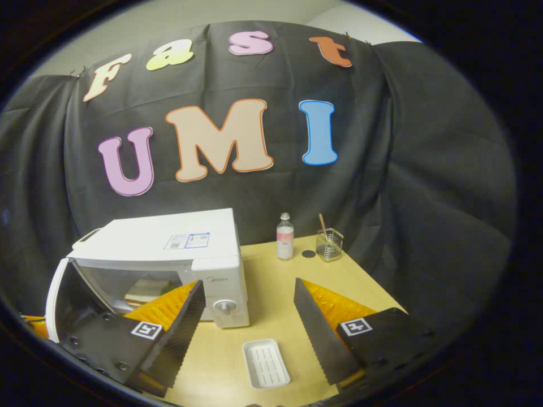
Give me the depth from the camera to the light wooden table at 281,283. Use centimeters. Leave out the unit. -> 51.8
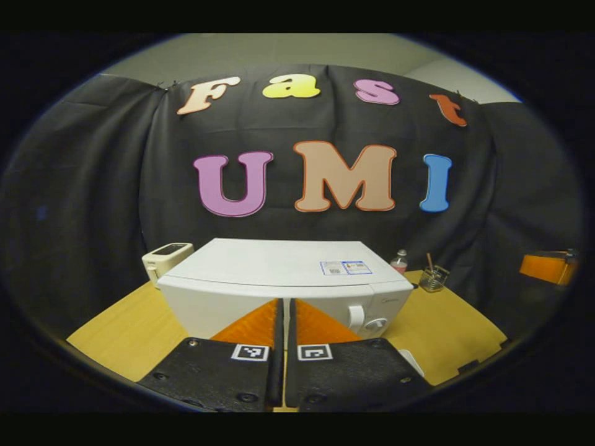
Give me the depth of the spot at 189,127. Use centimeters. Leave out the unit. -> 65.1
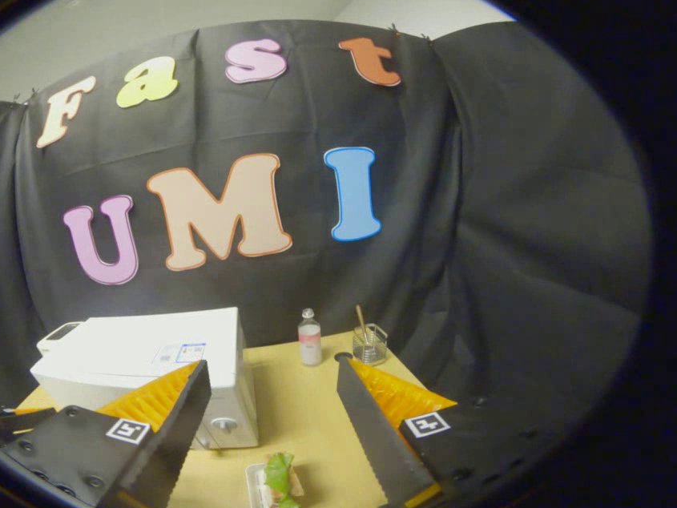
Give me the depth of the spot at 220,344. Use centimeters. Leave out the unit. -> 38.9
